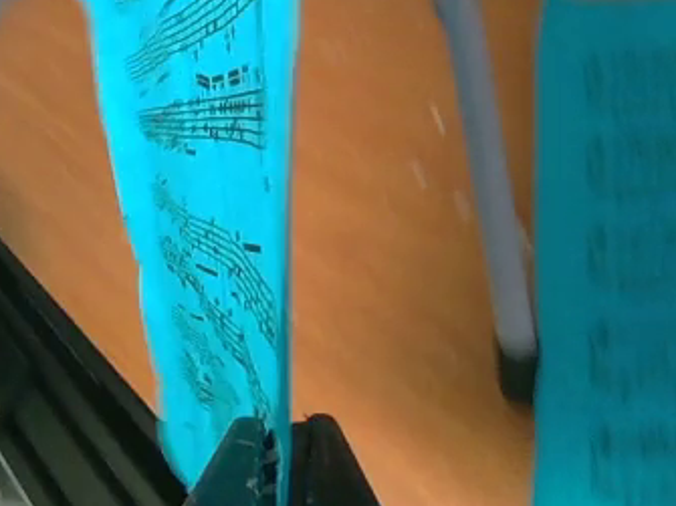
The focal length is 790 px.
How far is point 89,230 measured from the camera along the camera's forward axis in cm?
50.0

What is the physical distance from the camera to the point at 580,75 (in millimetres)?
370

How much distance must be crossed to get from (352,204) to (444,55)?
9.3 cm

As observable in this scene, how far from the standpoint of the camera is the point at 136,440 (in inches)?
16.35

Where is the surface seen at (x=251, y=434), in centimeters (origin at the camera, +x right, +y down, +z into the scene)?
(-0.9, 1.9, 8.6)

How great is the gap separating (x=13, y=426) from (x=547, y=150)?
1.101ft

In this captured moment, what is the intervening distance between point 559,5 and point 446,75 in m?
0.06

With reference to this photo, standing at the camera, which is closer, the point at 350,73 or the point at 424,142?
the point at 424,142

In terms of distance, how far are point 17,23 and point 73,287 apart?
302 millimetres

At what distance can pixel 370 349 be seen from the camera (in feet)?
1.22

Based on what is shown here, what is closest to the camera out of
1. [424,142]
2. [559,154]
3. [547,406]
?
[547,406]

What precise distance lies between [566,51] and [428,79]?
71 millimetres

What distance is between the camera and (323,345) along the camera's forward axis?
0.38 meters

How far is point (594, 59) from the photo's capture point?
0.37 metres

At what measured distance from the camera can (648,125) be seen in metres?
0.34

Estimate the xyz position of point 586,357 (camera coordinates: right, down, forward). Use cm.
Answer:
(9.6, 4.0, 32.2)

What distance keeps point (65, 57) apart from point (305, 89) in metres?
0.25

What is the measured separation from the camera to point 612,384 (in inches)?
12.35

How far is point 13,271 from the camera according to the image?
0.51 metres

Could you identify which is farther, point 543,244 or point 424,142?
point 424,142

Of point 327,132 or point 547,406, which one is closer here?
point 547,406

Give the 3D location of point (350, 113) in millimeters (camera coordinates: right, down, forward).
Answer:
(6, -77, 431)

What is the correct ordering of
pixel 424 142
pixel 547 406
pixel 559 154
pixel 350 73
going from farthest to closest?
pixel 350 73 → pixel 424 142 → pixel 559 154 → pixel 547 406
